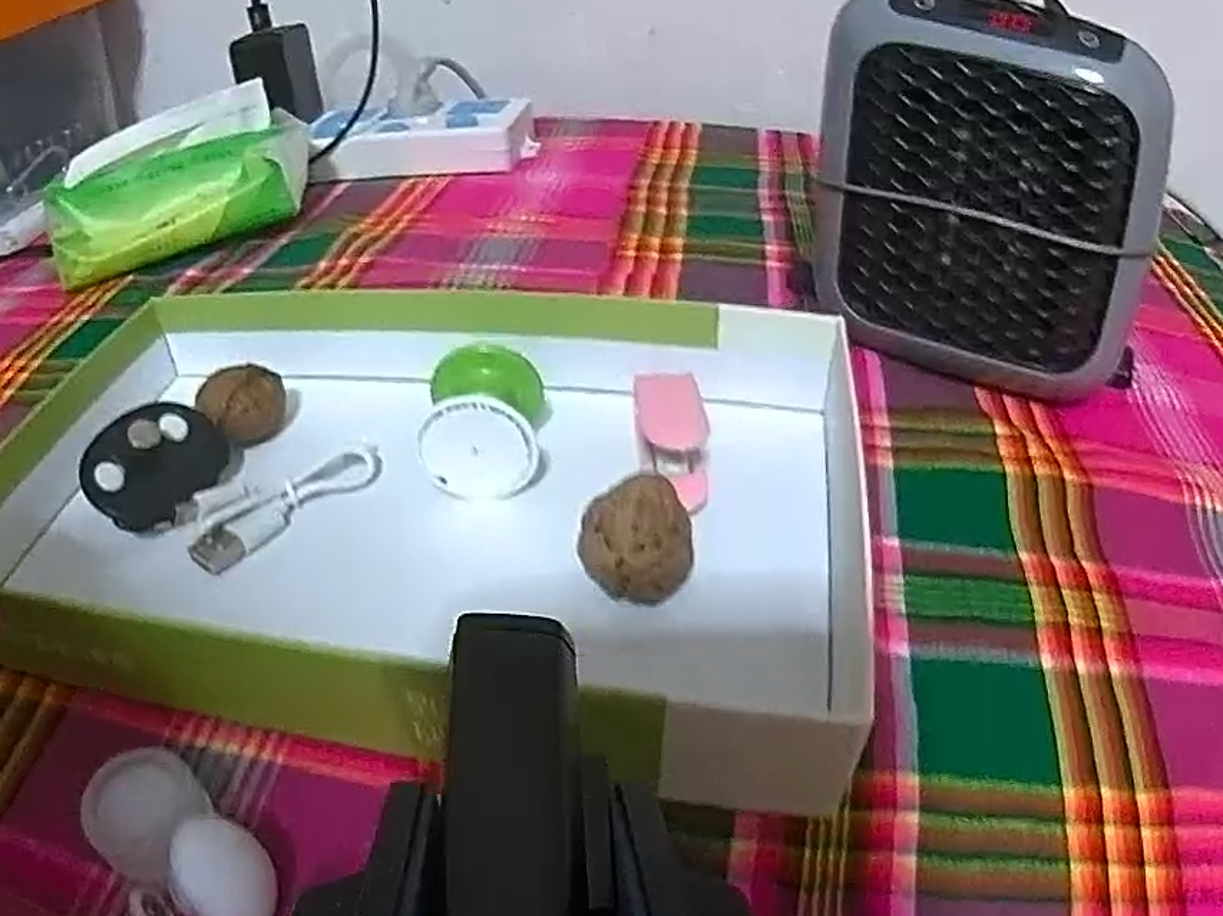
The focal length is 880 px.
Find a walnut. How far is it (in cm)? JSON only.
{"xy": [640, 526], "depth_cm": 19.9}
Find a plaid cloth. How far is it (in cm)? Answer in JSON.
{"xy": [1197, 779], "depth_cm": 16.0}
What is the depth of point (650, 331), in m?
0.257
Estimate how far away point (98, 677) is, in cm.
20.2
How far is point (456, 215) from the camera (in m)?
0.401
